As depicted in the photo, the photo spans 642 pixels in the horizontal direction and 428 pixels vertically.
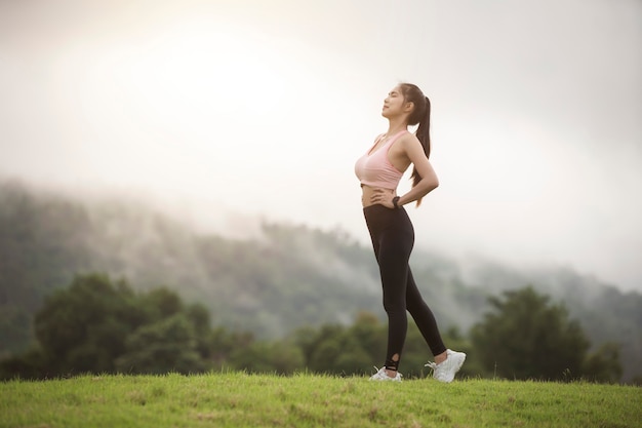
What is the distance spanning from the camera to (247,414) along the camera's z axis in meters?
6.40

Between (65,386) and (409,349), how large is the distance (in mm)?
69411

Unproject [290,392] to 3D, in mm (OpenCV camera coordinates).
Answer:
(-354, 2089, 7328)

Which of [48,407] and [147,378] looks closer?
[48,407]

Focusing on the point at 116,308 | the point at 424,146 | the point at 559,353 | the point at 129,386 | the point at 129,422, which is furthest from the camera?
the point at 116,308

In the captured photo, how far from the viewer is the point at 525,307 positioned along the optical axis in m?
63.7

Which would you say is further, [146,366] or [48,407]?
[146,366]

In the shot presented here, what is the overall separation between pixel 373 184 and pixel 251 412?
11.6 ft

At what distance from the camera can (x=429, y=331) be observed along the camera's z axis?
8.77 meters

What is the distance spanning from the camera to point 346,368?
73.5m

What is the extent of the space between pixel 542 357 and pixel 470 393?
56878mm

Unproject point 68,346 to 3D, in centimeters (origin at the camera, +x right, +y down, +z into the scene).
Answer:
(-2785, 1457, 6894)

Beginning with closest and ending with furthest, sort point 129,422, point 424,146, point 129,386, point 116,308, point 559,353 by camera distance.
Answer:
point 129,422 → point 129,386 → point 424,146 → point 559,353 → point 116,308

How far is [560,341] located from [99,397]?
60.0m

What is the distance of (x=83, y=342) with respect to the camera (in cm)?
6969

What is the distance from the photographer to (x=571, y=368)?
58562 mm

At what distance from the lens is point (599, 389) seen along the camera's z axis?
31.6 feet

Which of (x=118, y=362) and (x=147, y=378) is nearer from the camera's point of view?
(x=147, y=378)

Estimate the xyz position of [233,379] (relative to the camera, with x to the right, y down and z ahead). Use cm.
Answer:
(-117, 220, 833)

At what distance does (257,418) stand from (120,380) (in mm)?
2703

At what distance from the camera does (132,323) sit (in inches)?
2987

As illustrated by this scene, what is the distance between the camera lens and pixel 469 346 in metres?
68.9

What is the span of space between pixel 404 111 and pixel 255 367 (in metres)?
73.4
